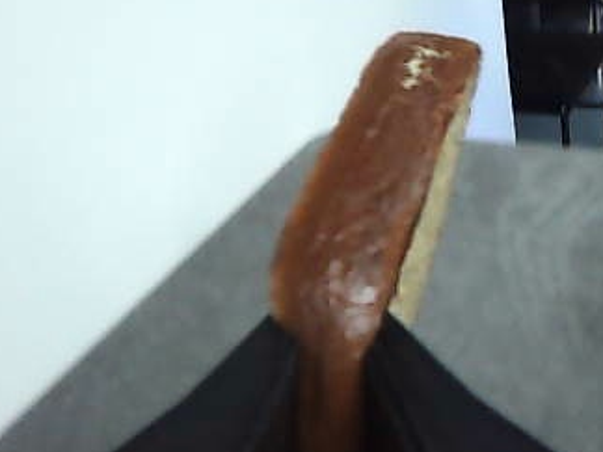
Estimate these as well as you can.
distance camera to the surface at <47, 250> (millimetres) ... 729
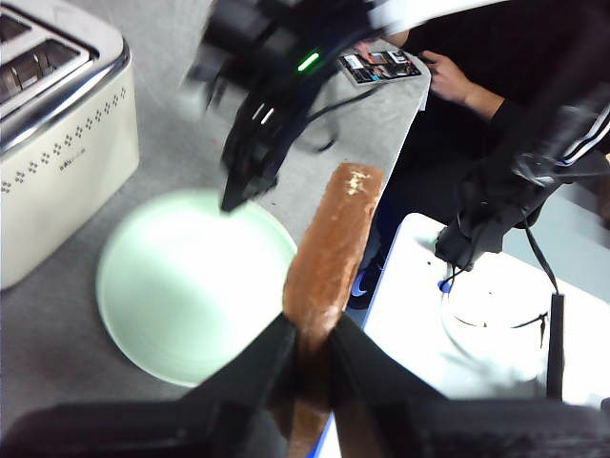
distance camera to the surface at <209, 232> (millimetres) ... 520
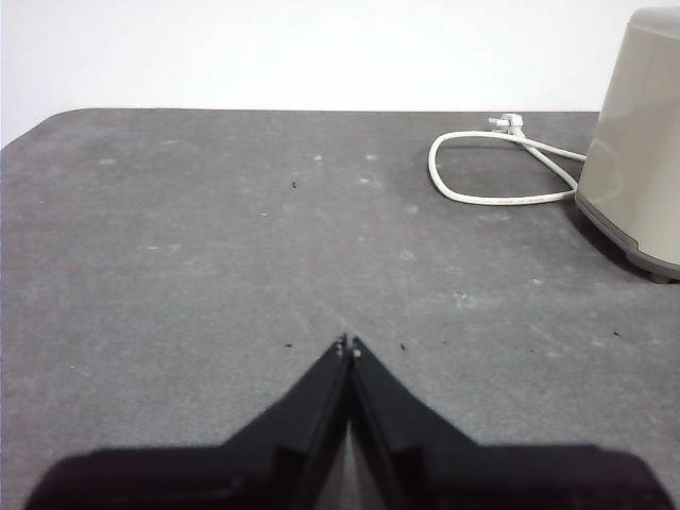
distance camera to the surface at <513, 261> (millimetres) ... 397
